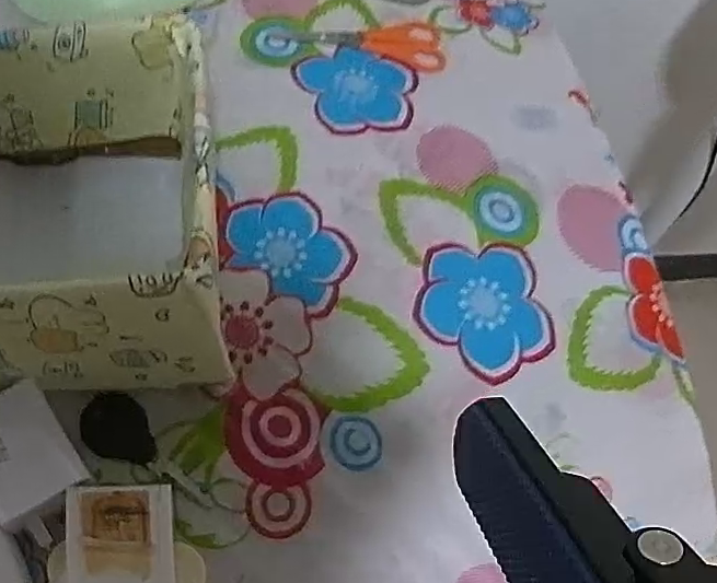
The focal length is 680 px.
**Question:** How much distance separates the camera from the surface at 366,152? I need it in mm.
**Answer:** 404

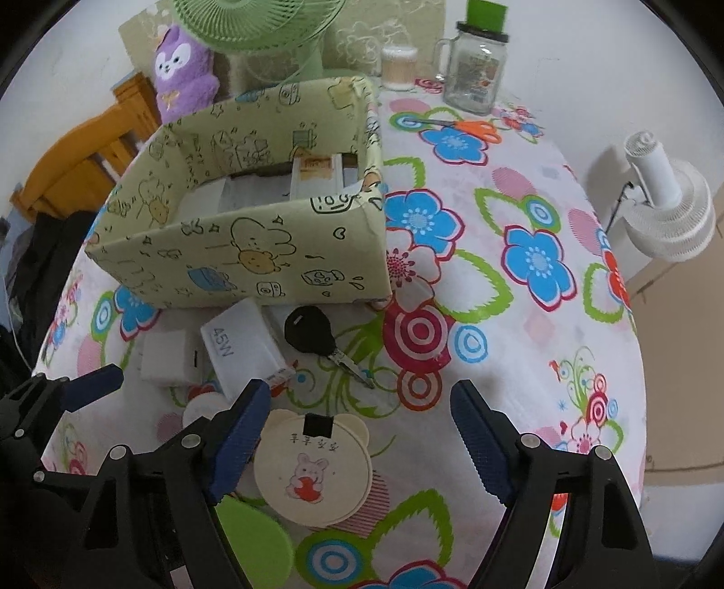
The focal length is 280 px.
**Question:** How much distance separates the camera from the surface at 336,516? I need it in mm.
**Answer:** 134

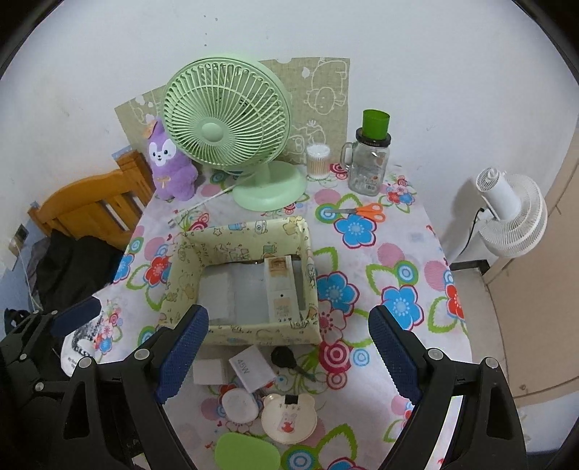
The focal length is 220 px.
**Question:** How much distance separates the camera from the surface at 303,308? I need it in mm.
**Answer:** 311

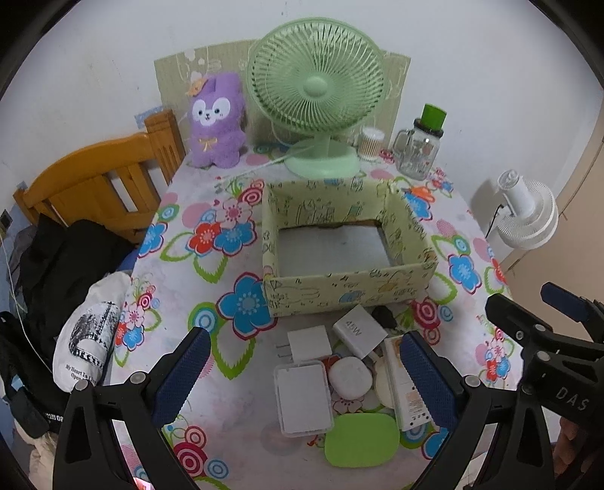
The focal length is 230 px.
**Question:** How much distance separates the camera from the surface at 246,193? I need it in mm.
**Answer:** 430

